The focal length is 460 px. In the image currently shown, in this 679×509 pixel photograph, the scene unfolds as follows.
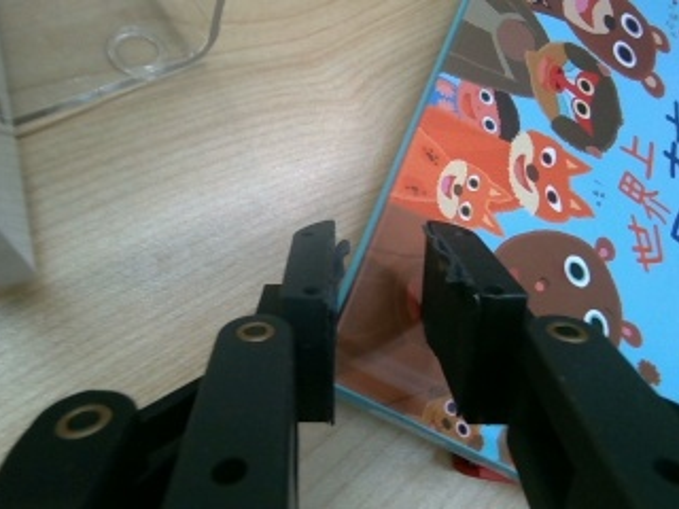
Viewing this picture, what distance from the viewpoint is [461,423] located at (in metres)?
0.094

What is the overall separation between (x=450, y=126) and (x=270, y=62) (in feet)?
0.191

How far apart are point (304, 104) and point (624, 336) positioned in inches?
4.57

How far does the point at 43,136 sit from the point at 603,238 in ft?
0.519

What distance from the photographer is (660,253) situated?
5.84 inches

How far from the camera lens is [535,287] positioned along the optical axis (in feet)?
0.413

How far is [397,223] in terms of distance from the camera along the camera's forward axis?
0.102 metres

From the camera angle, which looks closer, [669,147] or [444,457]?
[444,457]

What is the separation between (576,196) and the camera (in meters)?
0.142

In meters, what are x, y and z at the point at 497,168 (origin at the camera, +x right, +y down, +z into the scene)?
(0.046, -0.025, 0.133)

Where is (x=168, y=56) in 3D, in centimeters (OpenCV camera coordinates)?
(-4.8, -5.6, 13.0)

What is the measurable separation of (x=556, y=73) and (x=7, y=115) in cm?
16.2

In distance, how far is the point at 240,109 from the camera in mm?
133

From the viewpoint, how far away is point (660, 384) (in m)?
0.132

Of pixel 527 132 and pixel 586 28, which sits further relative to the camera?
pixel 586 28

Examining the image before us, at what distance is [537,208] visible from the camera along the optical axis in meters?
0.134

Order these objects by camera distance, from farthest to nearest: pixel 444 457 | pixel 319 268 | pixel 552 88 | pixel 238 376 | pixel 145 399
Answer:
pixel 552 88, pixel 444 457, pixel 145 399, pixel 319 268, pixel 238 376

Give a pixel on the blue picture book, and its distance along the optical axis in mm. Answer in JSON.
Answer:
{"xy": [629, 189], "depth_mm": 152}
